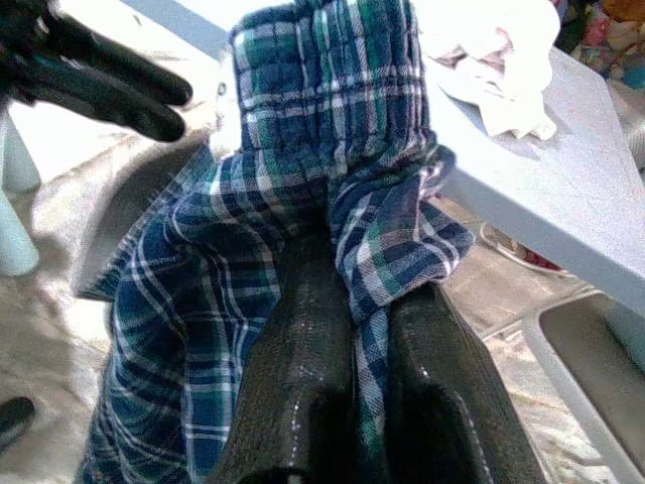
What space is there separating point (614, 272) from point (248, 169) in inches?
19.32

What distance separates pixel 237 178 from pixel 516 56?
0.549m

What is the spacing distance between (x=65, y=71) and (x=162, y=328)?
172 mm

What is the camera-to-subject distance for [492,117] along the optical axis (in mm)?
491

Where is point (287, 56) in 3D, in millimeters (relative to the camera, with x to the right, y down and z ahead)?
(-7, -36, 80)

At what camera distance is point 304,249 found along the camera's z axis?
7.8cm

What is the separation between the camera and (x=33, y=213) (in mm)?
970

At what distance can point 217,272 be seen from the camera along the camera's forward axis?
101mm

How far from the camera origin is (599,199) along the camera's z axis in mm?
516

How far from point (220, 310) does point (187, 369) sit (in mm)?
19

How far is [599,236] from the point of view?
1.483 feet

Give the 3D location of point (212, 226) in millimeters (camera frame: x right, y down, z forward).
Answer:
(-24, -3, 89)

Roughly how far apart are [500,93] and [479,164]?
14.5 cm

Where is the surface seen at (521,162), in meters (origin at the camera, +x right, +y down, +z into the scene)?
(0.242, -0.092, 0.491)

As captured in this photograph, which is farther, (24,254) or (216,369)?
(24,254)

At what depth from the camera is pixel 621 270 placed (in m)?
0.435

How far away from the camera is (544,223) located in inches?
16.90

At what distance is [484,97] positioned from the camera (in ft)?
1.657

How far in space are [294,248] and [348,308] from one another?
0.072 ft

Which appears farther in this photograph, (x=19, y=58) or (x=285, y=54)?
(x=19, y=58)

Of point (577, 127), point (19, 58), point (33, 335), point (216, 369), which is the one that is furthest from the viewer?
point (33, 335)

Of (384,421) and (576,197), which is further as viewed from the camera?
(576,197)

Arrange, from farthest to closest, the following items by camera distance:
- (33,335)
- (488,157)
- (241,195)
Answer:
(33,335) → (488,157) → (241,195)
